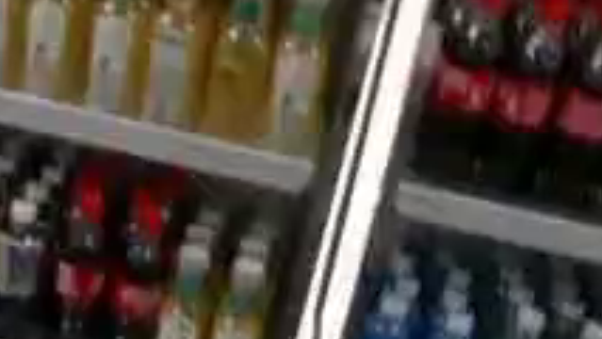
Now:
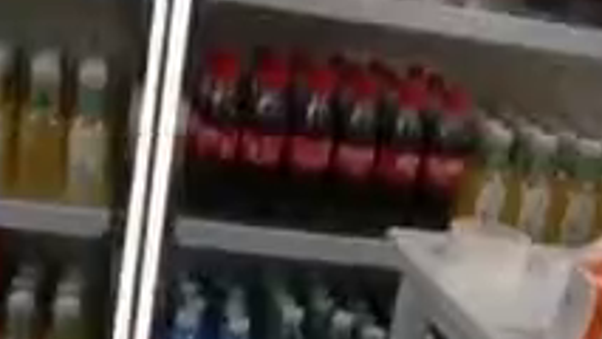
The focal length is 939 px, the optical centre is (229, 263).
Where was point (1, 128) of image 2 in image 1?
[192, 44]
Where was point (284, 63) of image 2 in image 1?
out of view
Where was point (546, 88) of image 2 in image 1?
out of view
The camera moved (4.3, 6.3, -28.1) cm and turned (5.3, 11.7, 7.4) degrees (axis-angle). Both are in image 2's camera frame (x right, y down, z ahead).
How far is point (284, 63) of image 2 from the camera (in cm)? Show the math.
Match in image 1: out of view, so can't triangulate
Depth ≈ 142.2 cm
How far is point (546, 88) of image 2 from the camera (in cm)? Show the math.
Match in image 1: out of view, so can't triangulate
Depth ≈ 174.4 cm
